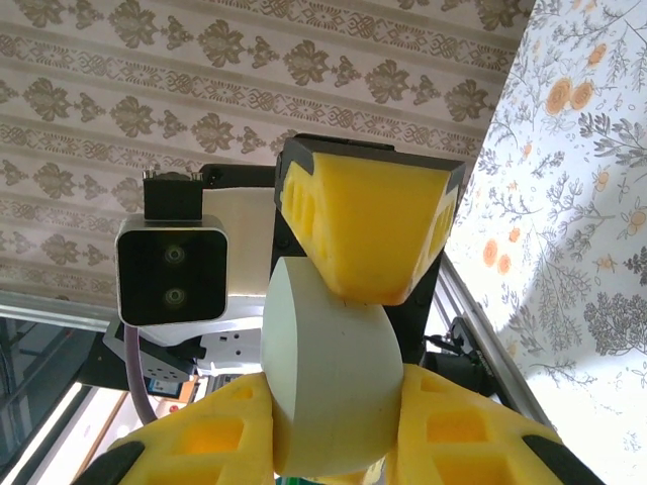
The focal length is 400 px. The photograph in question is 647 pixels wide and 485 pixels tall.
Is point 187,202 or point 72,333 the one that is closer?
point 187,202

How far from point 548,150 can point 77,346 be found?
421.3 cm

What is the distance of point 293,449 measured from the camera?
2.38 inches

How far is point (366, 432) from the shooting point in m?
0.06

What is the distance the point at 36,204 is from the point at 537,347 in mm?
839

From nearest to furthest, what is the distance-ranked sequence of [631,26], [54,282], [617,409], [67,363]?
1. [617,409]
2. [631,26]
3. [54,282]
4. [67,363]

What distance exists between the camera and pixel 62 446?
10.472 feet

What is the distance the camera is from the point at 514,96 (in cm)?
53.7

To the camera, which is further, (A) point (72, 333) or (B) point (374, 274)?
(A) point (72, 333)

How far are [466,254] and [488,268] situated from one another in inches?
2.86

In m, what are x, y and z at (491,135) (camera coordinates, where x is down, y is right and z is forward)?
(-0.157, 0.244, 0.579)

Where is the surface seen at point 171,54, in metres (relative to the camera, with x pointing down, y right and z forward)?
(-0.298, -0.246, 0.620)

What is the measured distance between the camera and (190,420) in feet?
0.23

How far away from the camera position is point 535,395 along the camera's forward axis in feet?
1.28

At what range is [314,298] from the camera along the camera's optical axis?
86 mm

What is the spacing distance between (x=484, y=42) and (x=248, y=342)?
57.4 cm

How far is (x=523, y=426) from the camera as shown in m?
0.07

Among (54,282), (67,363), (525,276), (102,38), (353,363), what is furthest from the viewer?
(67,363)

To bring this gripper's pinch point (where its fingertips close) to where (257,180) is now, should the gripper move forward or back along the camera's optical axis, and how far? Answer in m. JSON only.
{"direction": "forward", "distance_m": 0.107}

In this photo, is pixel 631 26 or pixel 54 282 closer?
pixel 631 26

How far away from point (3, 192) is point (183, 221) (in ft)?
2.54

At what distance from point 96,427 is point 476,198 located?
3897mm

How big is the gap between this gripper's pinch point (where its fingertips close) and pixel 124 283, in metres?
0.10

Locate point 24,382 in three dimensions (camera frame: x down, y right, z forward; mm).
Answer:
(1214, -2610, 3376)

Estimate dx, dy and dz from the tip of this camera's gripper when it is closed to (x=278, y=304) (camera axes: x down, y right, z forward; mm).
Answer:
(-21, -13, 2)

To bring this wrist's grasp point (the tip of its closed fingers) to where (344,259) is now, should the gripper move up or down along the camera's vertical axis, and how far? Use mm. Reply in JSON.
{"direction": "up", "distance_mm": 32}

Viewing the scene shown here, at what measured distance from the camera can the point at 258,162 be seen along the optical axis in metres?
0.70
